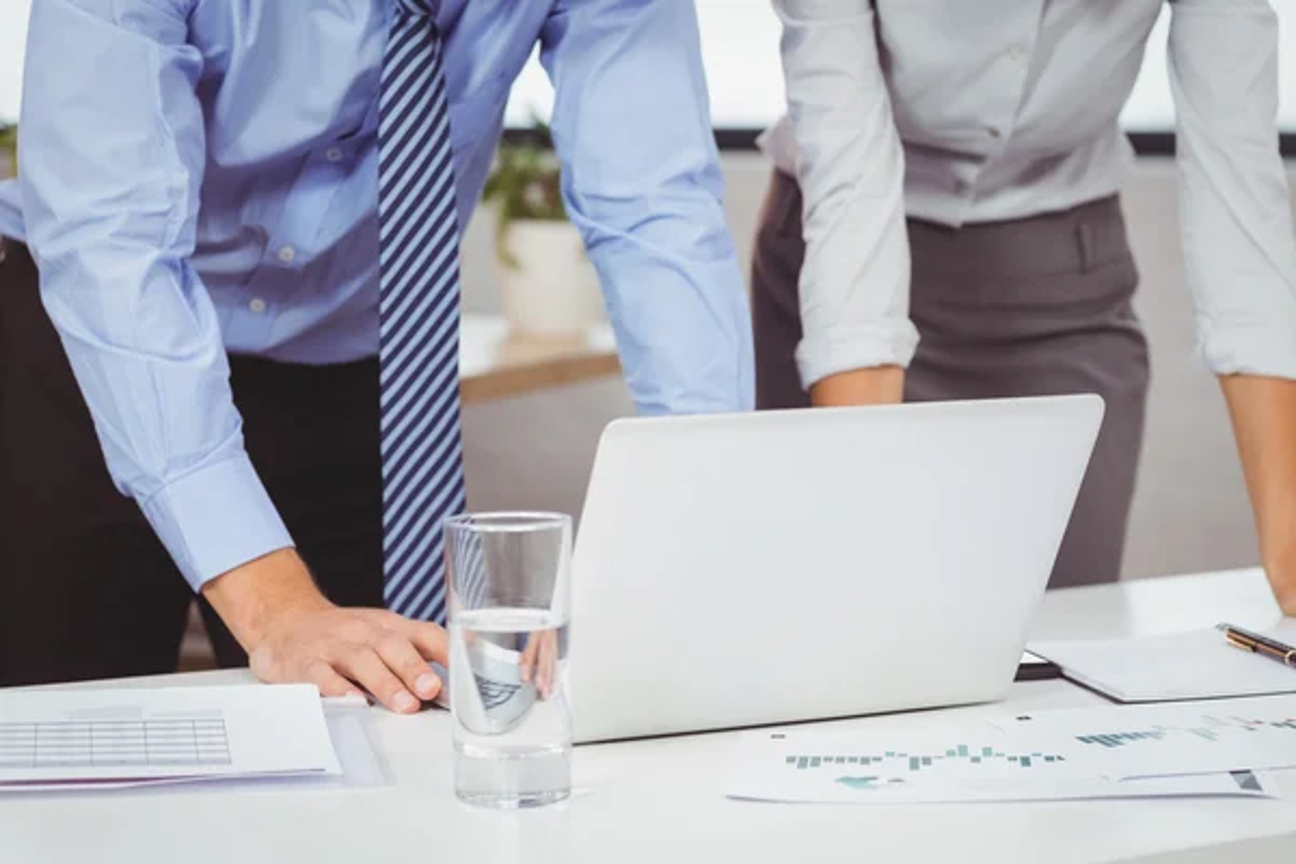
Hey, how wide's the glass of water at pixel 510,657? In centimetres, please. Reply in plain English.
6 cm wide.

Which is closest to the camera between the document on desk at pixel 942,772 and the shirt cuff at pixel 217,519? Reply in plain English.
The document on desk is nearer.

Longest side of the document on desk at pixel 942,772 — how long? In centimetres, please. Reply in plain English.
close to 29 cm

